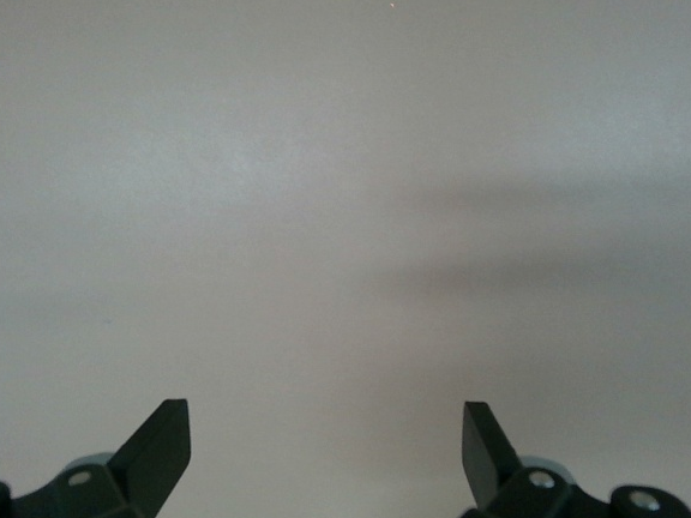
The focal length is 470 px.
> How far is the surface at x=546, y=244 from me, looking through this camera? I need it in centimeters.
53.1 centimeters
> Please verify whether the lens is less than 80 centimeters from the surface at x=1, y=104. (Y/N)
Y
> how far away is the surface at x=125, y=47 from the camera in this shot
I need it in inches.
20.8 inches
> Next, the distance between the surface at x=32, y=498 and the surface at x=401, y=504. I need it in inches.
22.6 inches
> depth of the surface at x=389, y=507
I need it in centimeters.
59.5 centimeters
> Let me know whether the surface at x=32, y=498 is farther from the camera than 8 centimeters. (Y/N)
Y
